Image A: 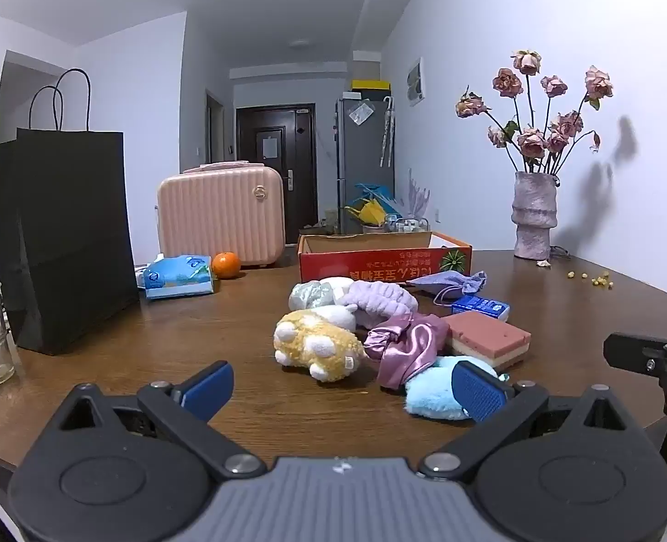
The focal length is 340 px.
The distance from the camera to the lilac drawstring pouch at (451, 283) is 20 inches.
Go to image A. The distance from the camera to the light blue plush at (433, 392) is 10 inches.
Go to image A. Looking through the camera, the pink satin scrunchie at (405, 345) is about 12 inches away.
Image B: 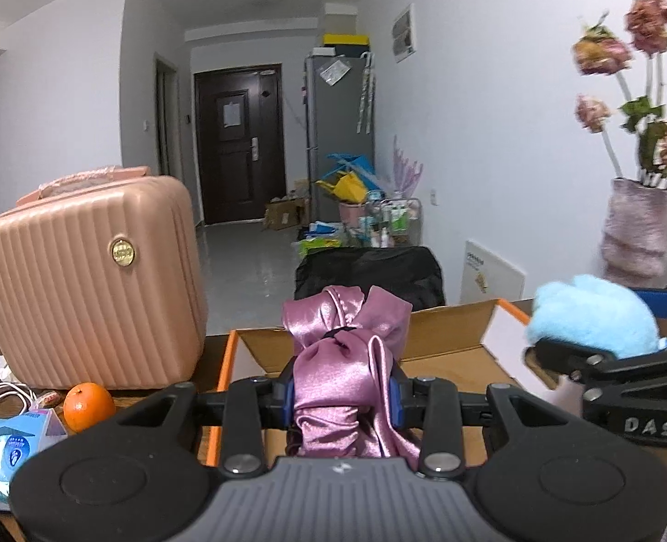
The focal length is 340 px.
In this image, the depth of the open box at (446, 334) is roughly 16 inches.
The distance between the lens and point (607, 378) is 4 inches.
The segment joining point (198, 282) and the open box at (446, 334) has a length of 12 inches.
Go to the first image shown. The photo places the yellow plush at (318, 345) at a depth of 12 inches.
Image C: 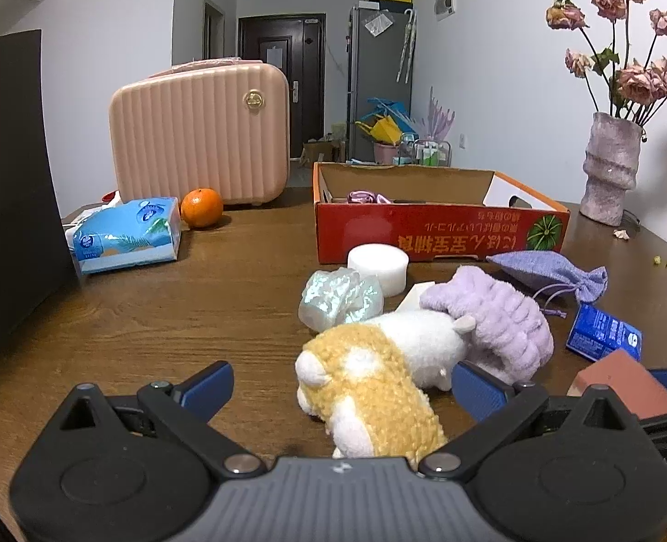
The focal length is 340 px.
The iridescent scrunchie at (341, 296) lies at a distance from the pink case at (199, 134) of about 15 inches.
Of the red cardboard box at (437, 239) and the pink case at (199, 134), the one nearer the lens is the red cardboard box.
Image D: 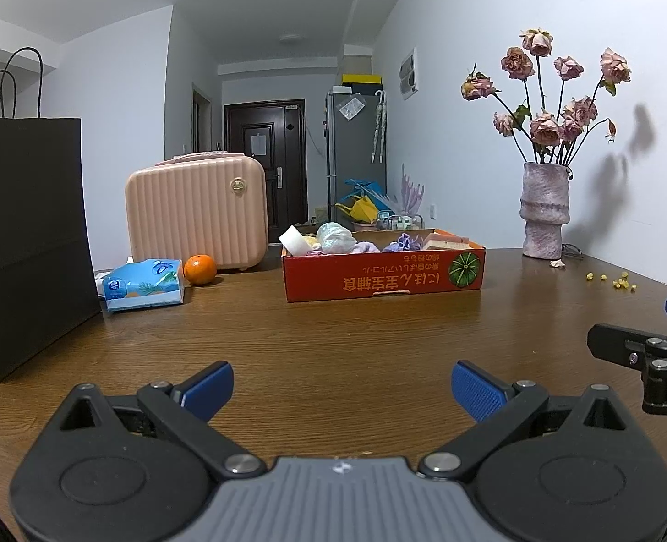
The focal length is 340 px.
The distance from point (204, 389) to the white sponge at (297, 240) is 17 inches.
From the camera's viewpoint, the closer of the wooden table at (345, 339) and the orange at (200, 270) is the wooden table.
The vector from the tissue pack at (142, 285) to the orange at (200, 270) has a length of 5 inches.
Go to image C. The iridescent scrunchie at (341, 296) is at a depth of 10 inches.
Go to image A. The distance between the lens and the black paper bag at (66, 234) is 16 inches.
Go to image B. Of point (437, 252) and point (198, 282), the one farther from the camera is point (437, 252).
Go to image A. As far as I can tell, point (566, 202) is 35 inches from the camera.
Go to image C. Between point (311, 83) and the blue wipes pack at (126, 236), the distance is 179 inches.
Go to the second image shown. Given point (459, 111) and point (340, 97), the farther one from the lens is point (340, 97).
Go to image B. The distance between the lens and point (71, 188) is 12 inches.
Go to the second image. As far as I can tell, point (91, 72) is 68 inches from the camera.
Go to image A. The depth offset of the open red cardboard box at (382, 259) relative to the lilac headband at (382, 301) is 7 inches.
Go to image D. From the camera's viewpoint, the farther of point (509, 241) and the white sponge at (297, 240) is point (509, 241).
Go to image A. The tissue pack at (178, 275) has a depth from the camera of 23 inches.
